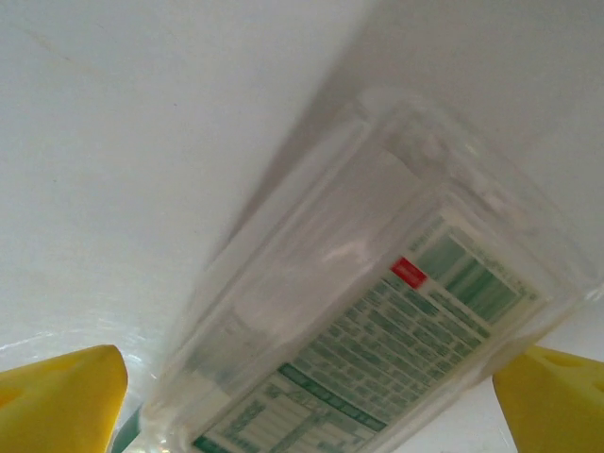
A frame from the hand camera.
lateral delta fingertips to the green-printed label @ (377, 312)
Right: 0.5 in.
